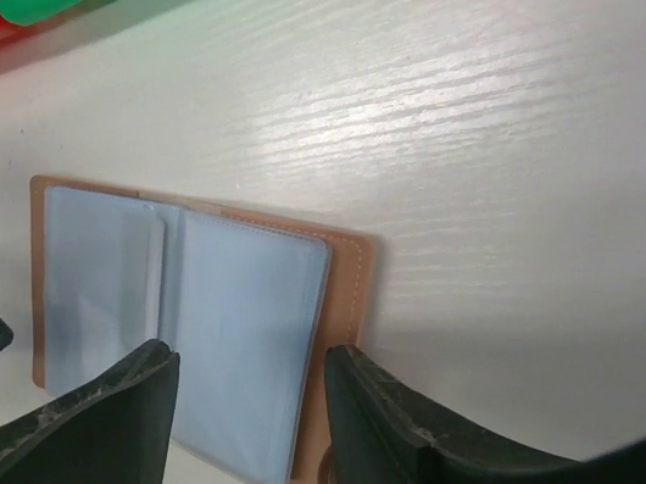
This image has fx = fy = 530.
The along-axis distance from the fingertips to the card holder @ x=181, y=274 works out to 0.055 m.
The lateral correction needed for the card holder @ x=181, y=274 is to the left.
